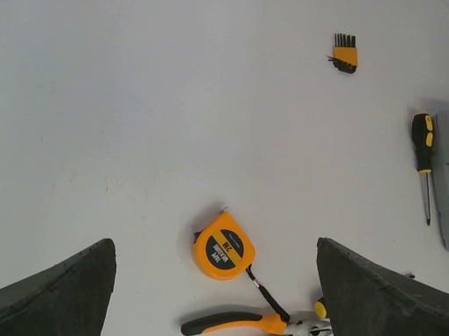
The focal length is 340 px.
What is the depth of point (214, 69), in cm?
40.5
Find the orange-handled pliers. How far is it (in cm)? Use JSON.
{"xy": [306, 332], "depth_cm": 36.1}
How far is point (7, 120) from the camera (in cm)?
32.6
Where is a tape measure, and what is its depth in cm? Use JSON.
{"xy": [222, 248], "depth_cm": 34.6}
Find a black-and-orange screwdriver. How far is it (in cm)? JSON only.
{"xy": [423, 126], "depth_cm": 46.3}
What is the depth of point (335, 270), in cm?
12.6
